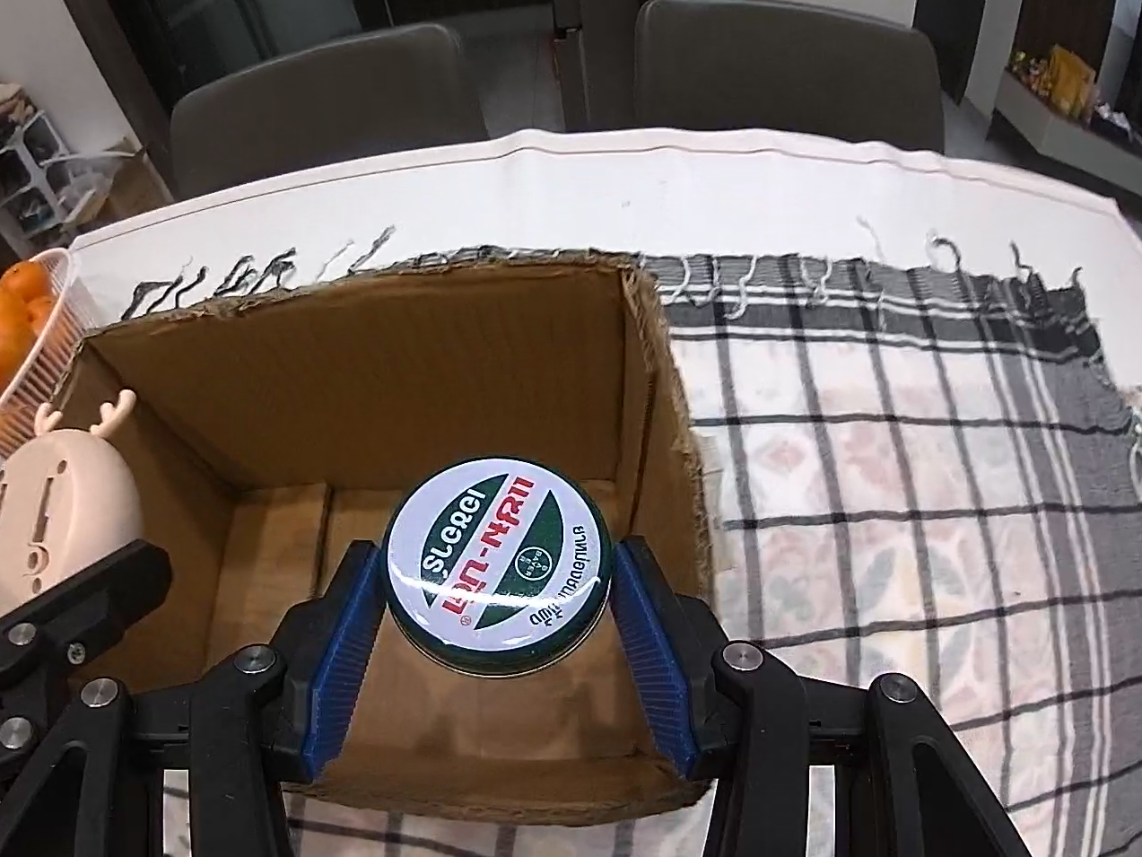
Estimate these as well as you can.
Does the green-lidded tin have a width larger than 4.3 inches? -> no
Compute the depth of the round cream deer-antler toy in camera coordinates. -> approx. 4.3 inches
Say which is nearer to the lens: the green-lidded tin or the cardboard box at pixel [285, 421]. -> the green-lidded tin
